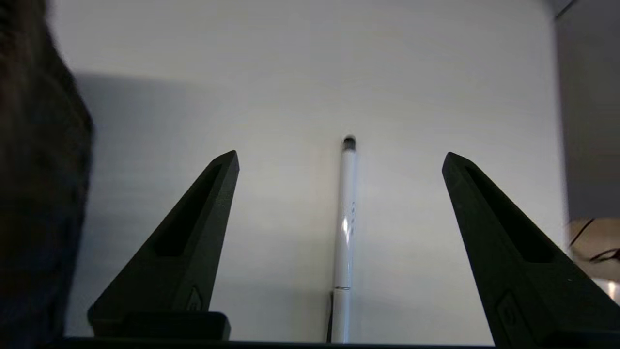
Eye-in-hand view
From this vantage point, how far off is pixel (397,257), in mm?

Its depth is about 212 millimetres.

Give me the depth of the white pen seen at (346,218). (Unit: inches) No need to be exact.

Approximately 9 inches.

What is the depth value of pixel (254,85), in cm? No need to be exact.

The camera is 24 centimetres from pixel (254,85).

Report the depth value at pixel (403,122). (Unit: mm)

Close to 236 millimetres.

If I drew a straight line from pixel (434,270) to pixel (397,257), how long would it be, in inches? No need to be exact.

About 1 inch, straight-line.

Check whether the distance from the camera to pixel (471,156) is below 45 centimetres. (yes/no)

yes

